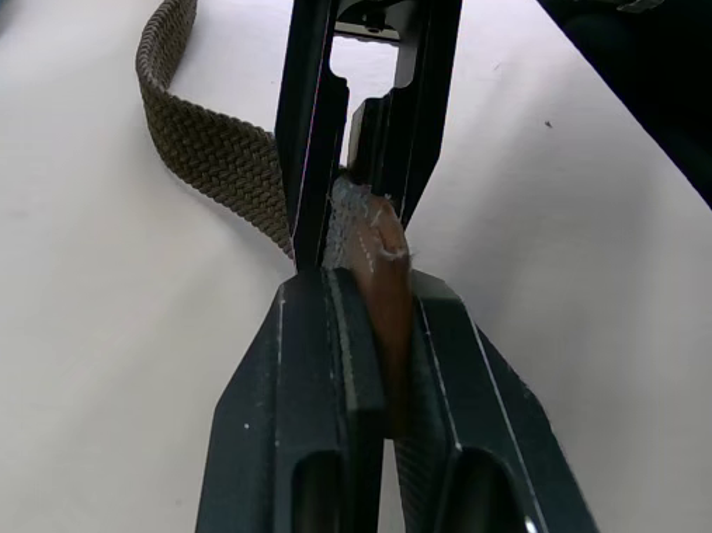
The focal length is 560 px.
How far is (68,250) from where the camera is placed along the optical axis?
17.5cm

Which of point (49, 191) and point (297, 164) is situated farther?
point (49, 191)

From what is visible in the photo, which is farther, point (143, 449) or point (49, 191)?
point (49, 191)

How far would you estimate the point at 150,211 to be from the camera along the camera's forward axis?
0.19 m

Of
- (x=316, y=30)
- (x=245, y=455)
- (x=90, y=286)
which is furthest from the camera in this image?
(x=90, y=286)

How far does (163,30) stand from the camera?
0.25m

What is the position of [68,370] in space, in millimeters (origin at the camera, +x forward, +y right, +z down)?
(144, -79, 28)

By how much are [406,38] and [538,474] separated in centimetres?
11.8

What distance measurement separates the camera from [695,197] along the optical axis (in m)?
0.25

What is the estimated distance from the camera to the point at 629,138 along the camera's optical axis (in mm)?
280

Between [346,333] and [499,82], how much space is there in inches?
10.46

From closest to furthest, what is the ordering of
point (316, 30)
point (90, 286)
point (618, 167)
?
1. point (316, 30)
2. point (90, 286)
3. point (618, 167)

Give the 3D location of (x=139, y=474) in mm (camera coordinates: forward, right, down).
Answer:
(128, -52, 50)

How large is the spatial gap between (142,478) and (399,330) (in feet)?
0.30

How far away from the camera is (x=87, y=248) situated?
176mm

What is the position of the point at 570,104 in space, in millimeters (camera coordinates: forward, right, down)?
(295, 111, -84)

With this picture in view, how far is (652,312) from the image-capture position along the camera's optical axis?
196 mm

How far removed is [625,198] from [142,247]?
0.647ft

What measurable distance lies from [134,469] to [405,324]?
0.09m

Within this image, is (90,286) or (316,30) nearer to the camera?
(316,30)

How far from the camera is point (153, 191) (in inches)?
7.88

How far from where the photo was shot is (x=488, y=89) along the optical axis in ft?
0.96
